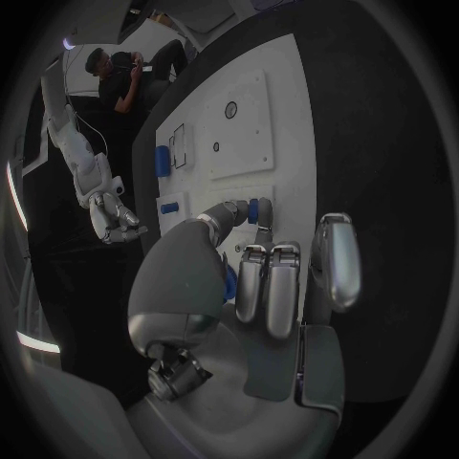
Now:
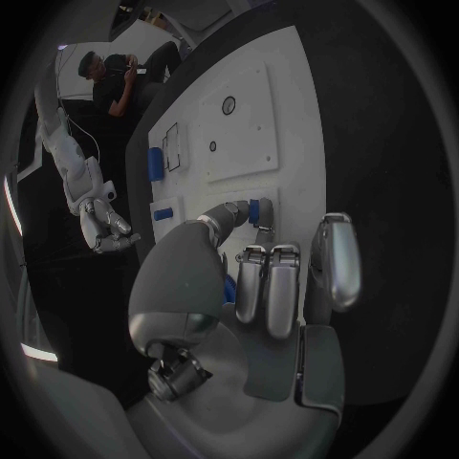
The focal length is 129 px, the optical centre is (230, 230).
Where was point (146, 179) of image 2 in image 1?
[153, 175]
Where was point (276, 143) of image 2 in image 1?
[273, 146]
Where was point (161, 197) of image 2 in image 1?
[167, 192]
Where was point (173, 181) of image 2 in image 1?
[179, 177]
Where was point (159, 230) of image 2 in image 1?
[164, 224]
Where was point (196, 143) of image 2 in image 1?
[201, 144]
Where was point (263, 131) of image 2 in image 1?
[261, 134]
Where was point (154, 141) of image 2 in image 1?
[161, 139]
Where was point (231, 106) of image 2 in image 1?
[233, 111]
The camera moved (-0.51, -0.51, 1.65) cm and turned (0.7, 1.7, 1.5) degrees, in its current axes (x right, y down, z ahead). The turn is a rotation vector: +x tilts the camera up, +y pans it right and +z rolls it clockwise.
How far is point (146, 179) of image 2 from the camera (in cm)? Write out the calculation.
In image 1: (153, 175)
Lens distortion: too large to triangulate
Estimated depth ≈ 32.4 cm
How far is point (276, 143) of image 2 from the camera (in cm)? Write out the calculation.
In image 1: (273, 146)
Lens distortion: too large to triangulate
Estimated depth ≈ 11.7 cm
